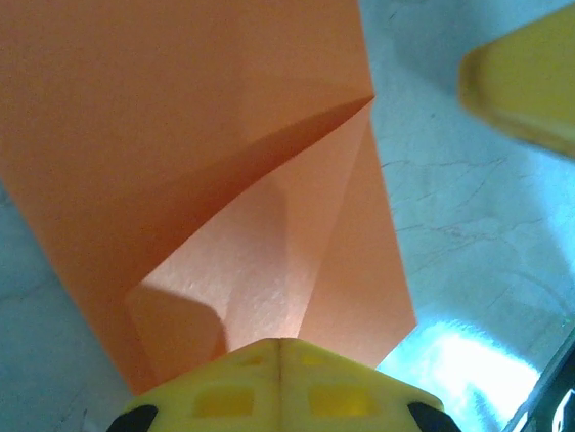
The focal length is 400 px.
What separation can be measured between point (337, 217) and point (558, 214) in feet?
0.624

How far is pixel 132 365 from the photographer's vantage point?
8.8cm

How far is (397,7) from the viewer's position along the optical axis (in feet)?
0.406

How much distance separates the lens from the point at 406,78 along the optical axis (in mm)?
132

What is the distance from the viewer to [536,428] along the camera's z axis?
27.6 cm

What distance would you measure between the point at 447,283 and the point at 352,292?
6.0cm

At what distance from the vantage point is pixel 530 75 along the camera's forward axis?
8.8 cm

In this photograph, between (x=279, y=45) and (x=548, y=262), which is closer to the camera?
(x=279, y=45)

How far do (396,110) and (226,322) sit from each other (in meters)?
0.085

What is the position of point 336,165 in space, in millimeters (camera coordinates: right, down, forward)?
(14, -15, 118)

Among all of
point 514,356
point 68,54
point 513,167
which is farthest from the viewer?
point 514,356

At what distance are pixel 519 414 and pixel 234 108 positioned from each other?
0.882 ft

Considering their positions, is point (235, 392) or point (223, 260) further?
point (223, 260)

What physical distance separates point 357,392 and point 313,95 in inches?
2.90

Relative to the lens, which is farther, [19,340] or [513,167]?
[513,167]

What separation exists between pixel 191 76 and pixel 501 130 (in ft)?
0.283

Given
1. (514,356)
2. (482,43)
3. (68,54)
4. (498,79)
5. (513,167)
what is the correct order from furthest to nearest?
(514,356) → (513,167) → (482,43) → (498,79) → (68,54)

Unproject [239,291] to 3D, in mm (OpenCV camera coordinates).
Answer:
(-12, 19, 103)

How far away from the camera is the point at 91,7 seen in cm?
7.1

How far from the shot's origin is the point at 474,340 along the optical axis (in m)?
0.196

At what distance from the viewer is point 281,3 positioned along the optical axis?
97 mm

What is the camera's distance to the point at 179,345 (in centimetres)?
9.4

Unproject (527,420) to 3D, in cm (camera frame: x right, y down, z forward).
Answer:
(15.6, 13.3, 26.5)
